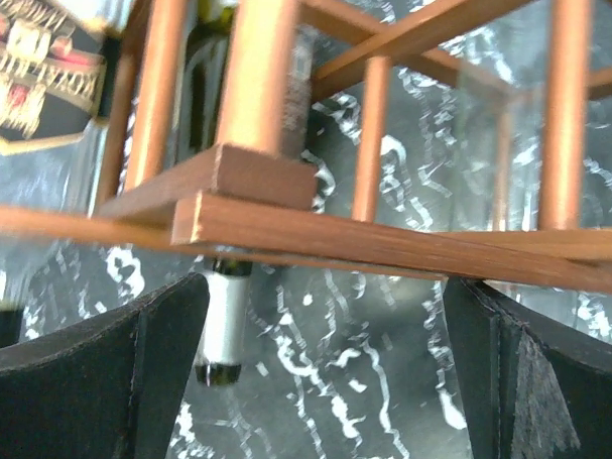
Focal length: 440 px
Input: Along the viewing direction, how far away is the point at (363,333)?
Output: The point at (363,333) sits about 11.8 in away.
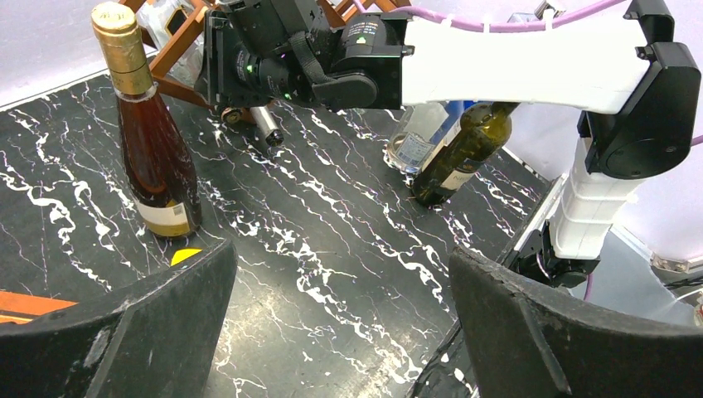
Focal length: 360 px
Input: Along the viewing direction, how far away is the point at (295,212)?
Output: The point at (295,212) sits about 22.6 in away.
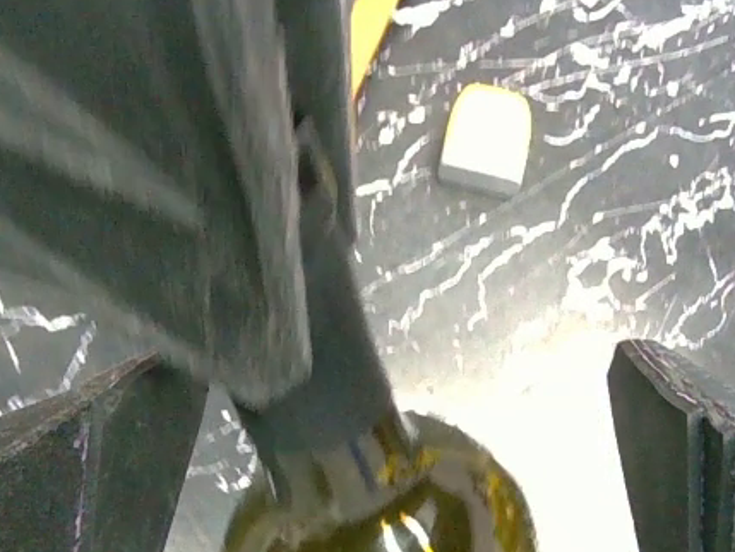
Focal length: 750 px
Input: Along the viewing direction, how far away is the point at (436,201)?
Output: The point at (436,201) sits about 15.3 in away.
